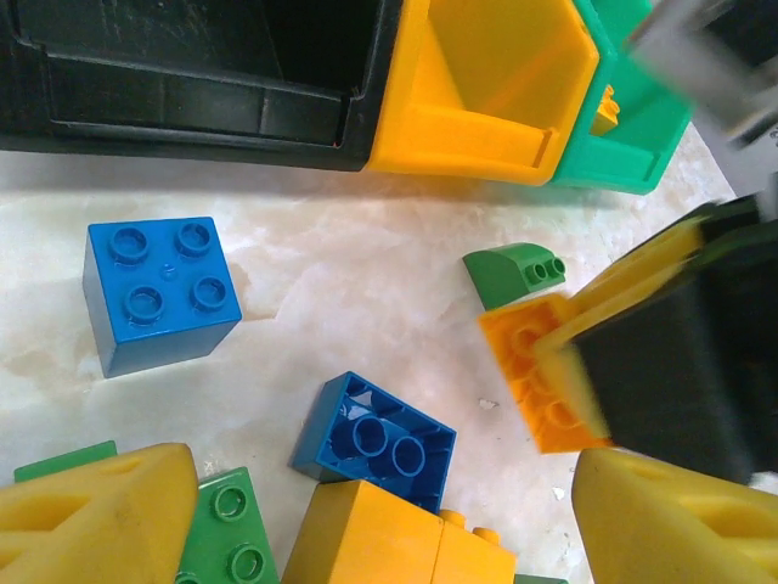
Does a forward move of 0.03 metres leave the gripper's fingertips short of the green brick at column 227, row 548? Reply YES or NO.
Answer:
NO
Left or right: which way does the green brick at column 227, row 548 travel to reach the yellow brick at column 362, row 535 in this shot?
Answer:
Right
To place the yellow brick at column 362, row 535 at the studded blue brick at column 163, row 307, which direction across the image would it travel, left or right?
Answer:
Left
Based on this camera view, which vertical direction (up or down) moves the gripper away from the yellow brick at column 362, row 535?
Answer:
Up
